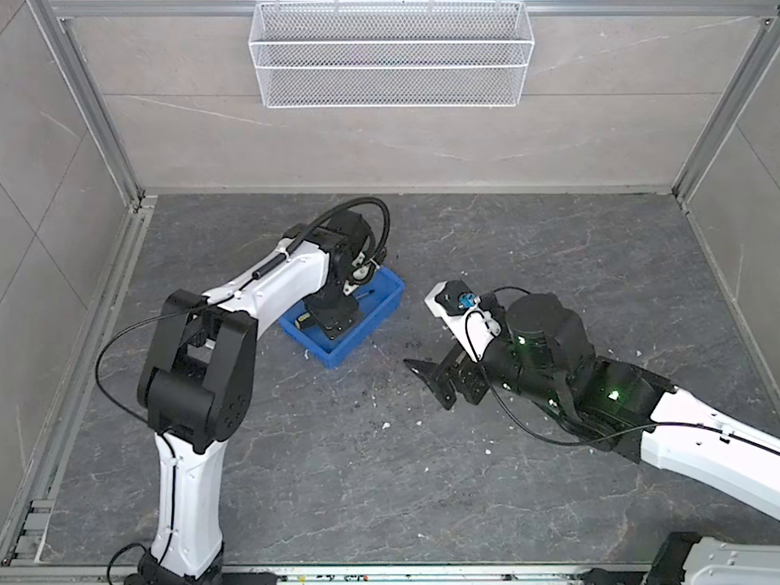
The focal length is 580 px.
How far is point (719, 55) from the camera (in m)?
1.033
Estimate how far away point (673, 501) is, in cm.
83.6
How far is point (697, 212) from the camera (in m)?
1.254
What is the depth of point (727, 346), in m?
1.007
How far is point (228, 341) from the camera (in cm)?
53.3
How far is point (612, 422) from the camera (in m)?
0.538
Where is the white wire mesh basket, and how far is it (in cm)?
(337, 46), 92.9 cm
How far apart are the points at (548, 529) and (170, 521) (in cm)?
51.1
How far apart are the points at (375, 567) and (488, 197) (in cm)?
73.3
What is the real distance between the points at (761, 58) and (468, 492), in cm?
87.9
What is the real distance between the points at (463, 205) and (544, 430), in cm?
49.1
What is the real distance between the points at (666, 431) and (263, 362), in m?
0.651
